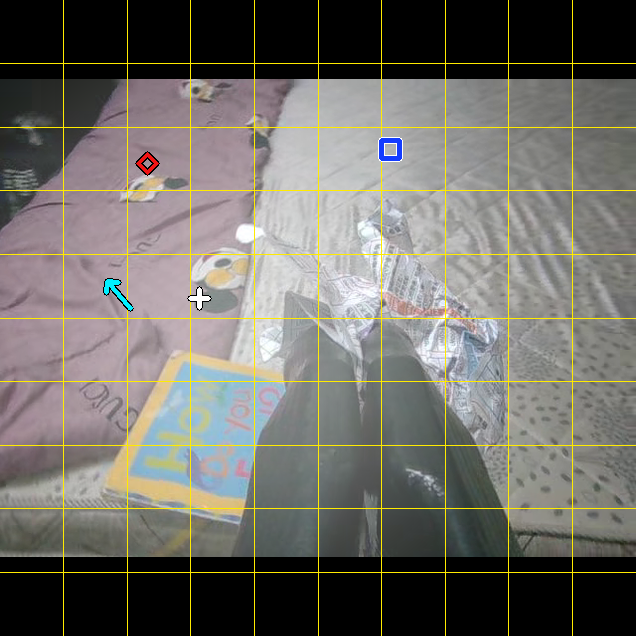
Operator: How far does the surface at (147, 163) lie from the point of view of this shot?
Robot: Approx. 863 mm
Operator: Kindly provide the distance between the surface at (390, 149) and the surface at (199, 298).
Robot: Approx. 537 mm
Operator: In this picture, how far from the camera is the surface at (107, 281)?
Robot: Approx. 596 mm
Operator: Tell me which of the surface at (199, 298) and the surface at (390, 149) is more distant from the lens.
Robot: The surface at (390, 149)
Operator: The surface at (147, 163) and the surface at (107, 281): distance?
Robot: Approx. 387 mm
